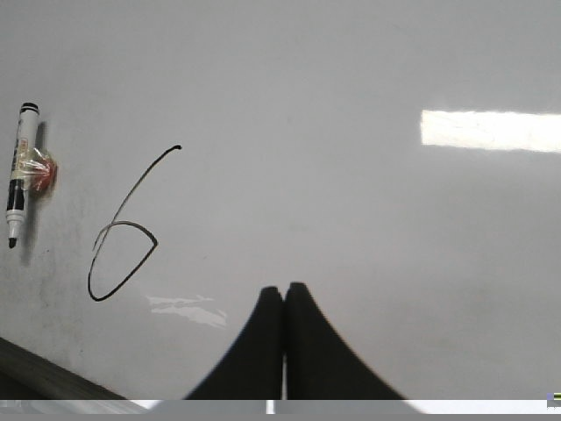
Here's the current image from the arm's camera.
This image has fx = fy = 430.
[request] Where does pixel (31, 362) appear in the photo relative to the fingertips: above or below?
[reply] below
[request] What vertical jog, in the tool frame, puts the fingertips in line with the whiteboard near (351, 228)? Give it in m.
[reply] down by 0.032m
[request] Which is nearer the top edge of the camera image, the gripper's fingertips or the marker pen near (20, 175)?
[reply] the marker pen near (20, 175)
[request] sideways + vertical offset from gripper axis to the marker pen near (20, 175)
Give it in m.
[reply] left by 0.224m / down by 0.039m
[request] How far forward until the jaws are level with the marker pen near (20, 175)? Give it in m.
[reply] 0.262m
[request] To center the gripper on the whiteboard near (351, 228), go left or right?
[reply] right
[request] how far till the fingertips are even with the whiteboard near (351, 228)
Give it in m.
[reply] 0.129m
